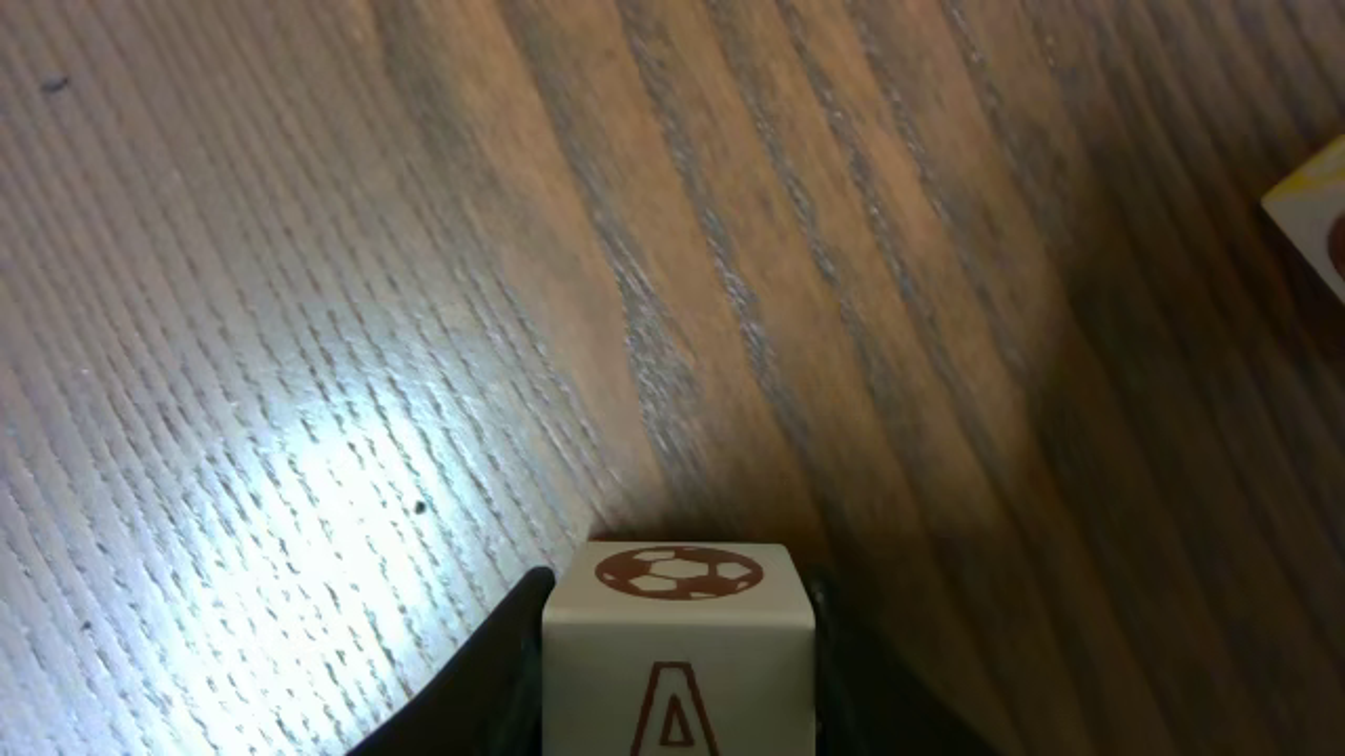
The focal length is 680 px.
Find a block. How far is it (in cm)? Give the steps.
Location: (679, 626)
Opposite edges: (543, 648), (812, 648)
Size in the image = 812 - 543 = 269 px
Real size ≈ 3.0 cm
Depth = focal length * real size / size in the image = 680 * 3.0 / 269 = 7.6 cm
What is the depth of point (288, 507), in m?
0.107
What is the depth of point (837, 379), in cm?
10.3
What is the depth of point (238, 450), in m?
0.107
